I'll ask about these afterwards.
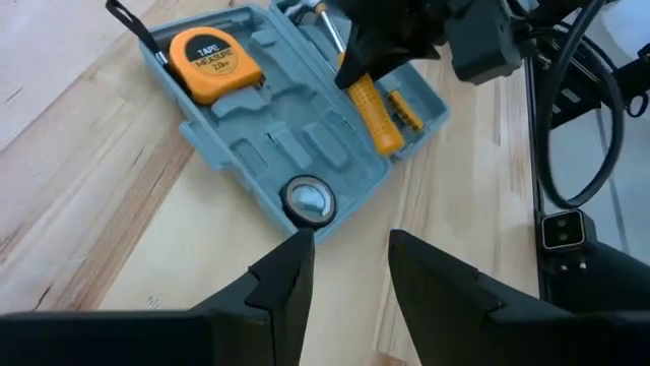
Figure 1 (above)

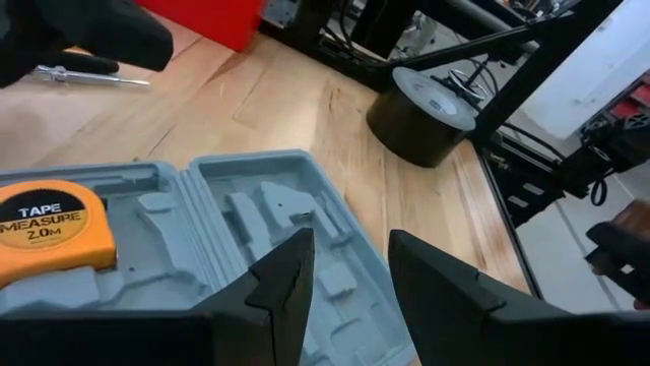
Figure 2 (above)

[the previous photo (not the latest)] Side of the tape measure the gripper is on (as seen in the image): right
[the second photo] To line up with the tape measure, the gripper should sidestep left.
